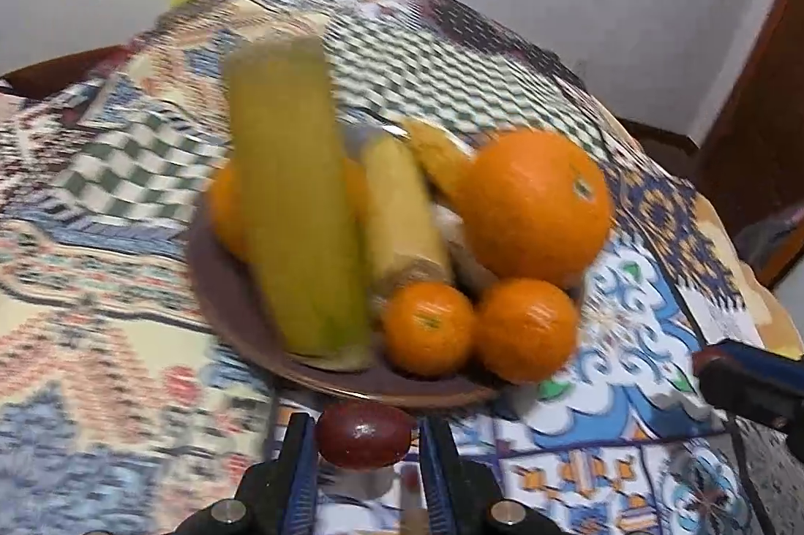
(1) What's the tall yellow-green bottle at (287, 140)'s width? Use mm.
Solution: Around 33 mm across.
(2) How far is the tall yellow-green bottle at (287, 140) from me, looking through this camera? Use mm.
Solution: Roughly 121 mm.
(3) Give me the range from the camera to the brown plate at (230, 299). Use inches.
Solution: That's 6.8 in.
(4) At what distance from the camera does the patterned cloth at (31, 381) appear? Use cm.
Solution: About 13.6 cm from the camera.
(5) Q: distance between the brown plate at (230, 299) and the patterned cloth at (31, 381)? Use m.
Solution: About 0.090 m.
